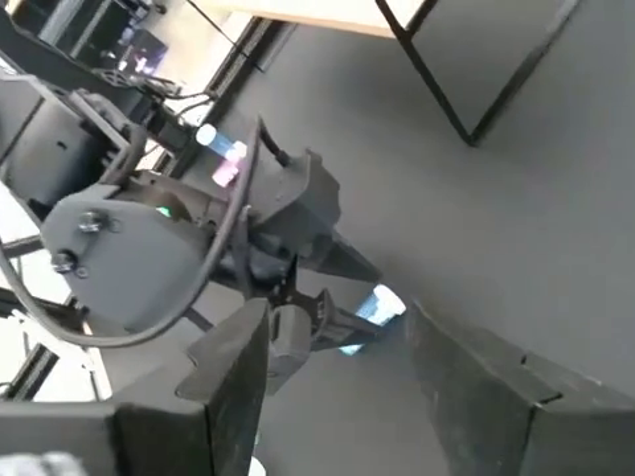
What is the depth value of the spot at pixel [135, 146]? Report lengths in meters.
0.245

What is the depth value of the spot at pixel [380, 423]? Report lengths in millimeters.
338

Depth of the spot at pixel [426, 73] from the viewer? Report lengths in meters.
0.307

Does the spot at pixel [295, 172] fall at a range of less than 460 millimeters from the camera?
yes

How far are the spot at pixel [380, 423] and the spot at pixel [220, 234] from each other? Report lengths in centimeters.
21.2

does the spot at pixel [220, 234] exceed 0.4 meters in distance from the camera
no

